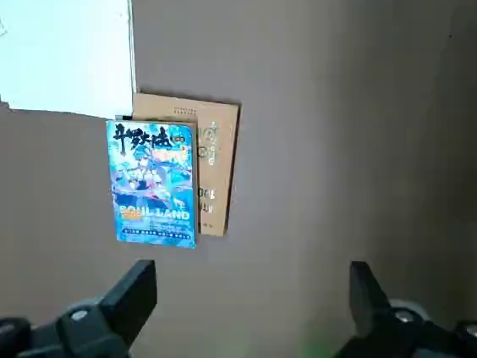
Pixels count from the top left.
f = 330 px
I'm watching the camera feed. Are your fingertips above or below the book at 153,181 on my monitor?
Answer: Below
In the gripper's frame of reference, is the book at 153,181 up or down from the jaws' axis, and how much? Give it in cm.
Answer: Down 3.4 cm
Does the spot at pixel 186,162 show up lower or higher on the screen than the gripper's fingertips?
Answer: Higher
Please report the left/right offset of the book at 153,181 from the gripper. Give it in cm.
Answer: Left 19.3 cm
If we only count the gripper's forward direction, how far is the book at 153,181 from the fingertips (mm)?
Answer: 378 mm
